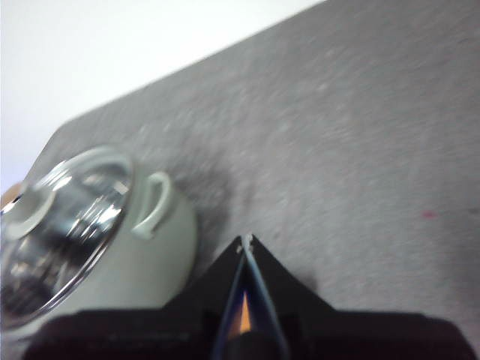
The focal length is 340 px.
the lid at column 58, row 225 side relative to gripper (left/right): left
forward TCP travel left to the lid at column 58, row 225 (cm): 29.7
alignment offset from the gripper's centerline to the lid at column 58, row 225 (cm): 25.6 to the left, 15.6 down
